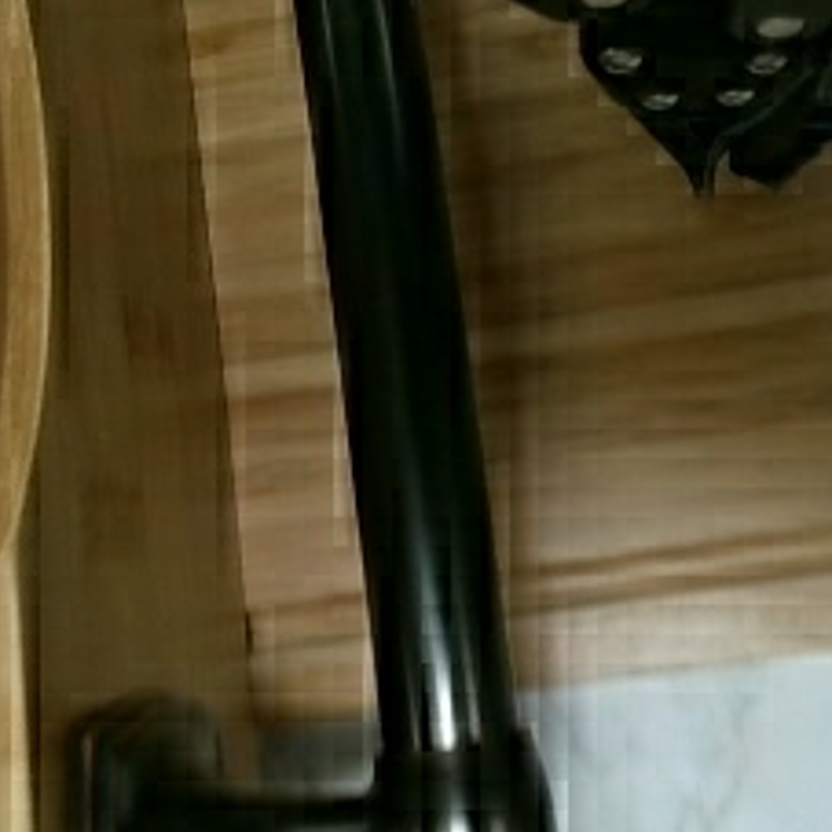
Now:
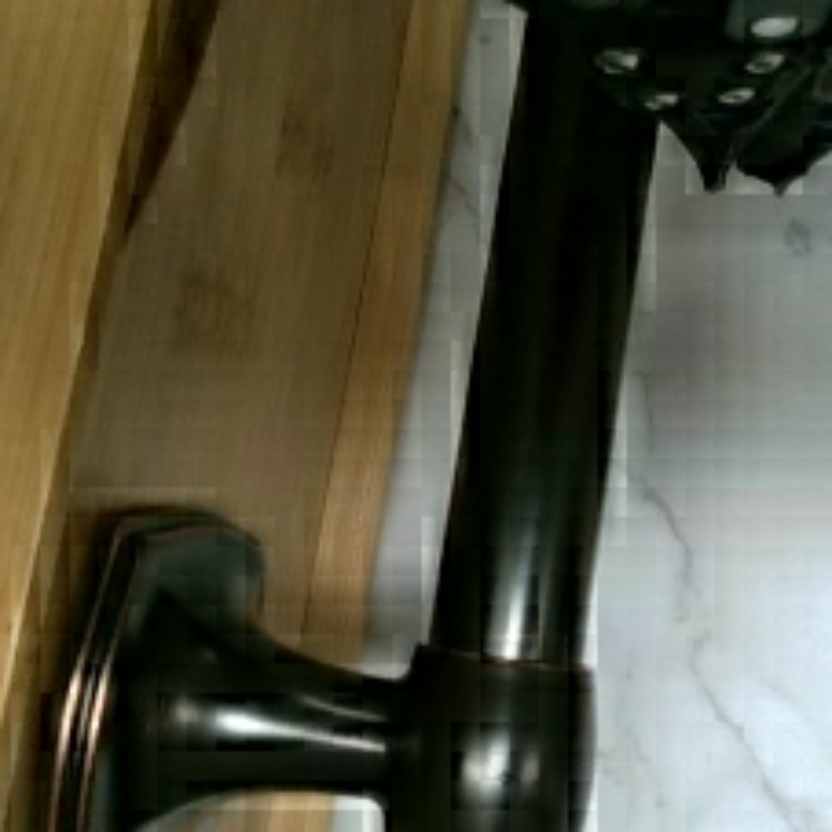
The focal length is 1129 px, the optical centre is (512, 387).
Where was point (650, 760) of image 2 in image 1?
out of view
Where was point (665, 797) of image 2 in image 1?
out of view
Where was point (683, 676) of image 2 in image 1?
out of view
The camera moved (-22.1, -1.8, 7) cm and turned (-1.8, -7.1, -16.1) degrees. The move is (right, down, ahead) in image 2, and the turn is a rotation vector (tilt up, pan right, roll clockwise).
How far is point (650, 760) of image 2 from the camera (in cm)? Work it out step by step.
Same point in image 1: out of view, so can't triangulate
Depth ≈ 20.7 cm
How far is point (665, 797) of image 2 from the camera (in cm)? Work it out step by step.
Same point in image 1: out of view, so can't triangulate
Depth ≈ 20.6 cm
